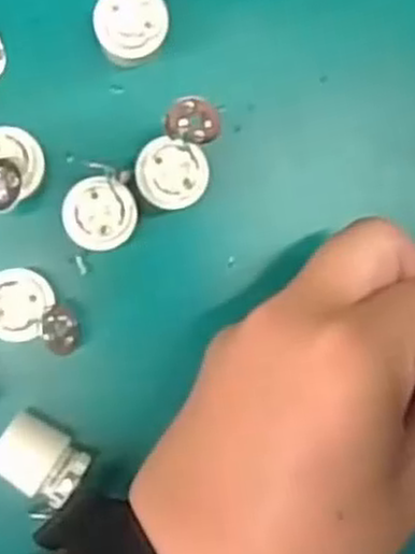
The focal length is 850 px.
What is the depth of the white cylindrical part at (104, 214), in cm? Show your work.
Opposite edges: (61, 214), (139, 214)
Actual span ≈ 2.4 cm
Span in pixels = 139 - 61 = 78 px
Distance = focal length × actual span / span in pixels = 850 × 2.4 / 78 = 26.2 cm
